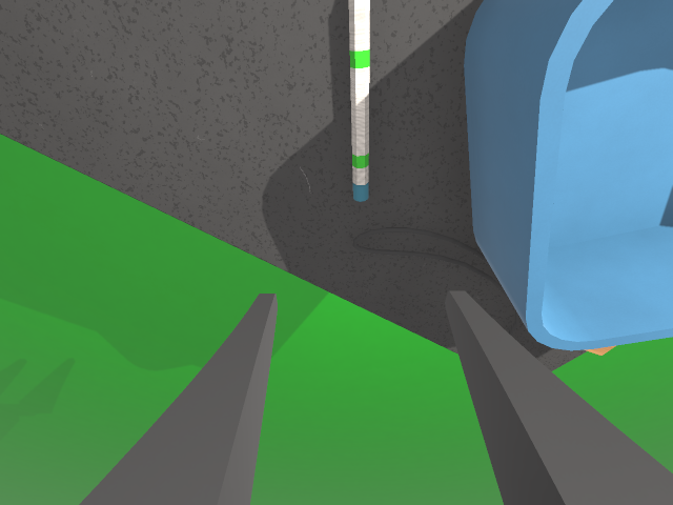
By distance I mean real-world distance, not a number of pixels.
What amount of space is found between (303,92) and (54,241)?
4.264 ft

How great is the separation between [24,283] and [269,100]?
4.997 ft

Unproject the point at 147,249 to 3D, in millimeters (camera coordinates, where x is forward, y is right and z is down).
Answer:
(1118, -639, -9)

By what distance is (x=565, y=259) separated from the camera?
0.235 meters

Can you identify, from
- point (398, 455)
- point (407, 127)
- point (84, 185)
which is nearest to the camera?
point (407, 127)

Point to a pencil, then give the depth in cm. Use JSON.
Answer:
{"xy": [360, 95], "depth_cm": 18.0}

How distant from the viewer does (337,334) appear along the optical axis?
136.5 cm

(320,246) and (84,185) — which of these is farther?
(84,185)

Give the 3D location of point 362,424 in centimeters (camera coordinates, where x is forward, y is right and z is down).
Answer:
(180.9, 14.1, 94.2)

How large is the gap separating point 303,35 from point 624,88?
179mm

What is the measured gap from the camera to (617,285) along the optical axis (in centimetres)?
20.7

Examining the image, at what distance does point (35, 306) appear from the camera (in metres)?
1.287

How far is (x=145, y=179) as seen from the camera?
0.726ft

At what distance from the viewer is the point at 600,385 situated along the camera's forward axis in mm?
1566

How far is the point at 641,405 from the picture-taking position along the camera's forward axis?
1667mm

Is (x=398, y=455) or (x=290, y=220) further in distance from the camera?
(x=398, y=455)

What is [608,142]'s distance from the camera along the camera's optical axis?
20.1 centimetres

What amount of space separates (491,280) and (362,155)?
0.497ft
